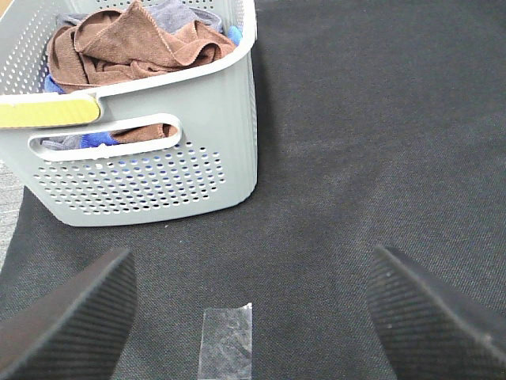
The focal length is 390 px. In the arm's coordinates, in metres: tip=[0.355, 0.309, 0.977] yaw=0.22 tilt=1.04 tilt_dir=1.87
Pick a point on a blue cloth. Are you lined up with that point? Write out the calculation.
Blue cloth: at (90, 140)
Spot straight below the gripper: below the image
Offset right in the image ≈ -0.185 m
Offset up in the image ≈ 0.229 m
Image right, in the arm's axes = (cos(yaw), sin(yaw)) = (cos(0.22), sin(0.22)) = (0.976, 0.218)
Image up, in the arm's axes = (-sin(yaw), cos(yaw)) = (-0.218, 0.976)
Move = offset right × image right + offset up × image up = -0.185 × (0.976, 0.218) + 0.229 × (-0.218, 0.976) = (-0.230, 0.183) m
New position = tip + move = (0.355, 0.309) + (-0.230, 0.183) = (0.125, 0.492) m
Length of the move = √((-0.230)² + 0.183²) = 0.294 m
Lined up (within 0.02 m)? 0.294 ≥ 0.02, so no
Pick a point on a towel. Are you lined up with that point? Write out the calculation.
Towel: at (104, 51)
Spot straight below the gripper: below the image
Offset right in the image ≈ -0.188 m
Offset up in the image ≈ 0.350 m
Image right, in the arm's axes = (cos(yaw), sin(yaw)) = (cos(0.22), sin(0.22)) = (0.976, 0.218)
Image up, in the arm's axes = (-sin(yaw), cos(yaw)) = (-0.218, 0.976)
Move = offset right × image right + offset up × image up = -0.188 × (0.976, 0.218) + 0.350 × (-0.218, 0.976) = (-0.260, 0.301) m
New position = tip + move = (0.355, 0.309) + (-0.260, 0.301) = (0.095, 0.610) m
Length of the move = √((-0.260)² + 0.301²) = 0.398 m
Lined up (within 0.02 m)? 0.398 ≥ 0.02, so no
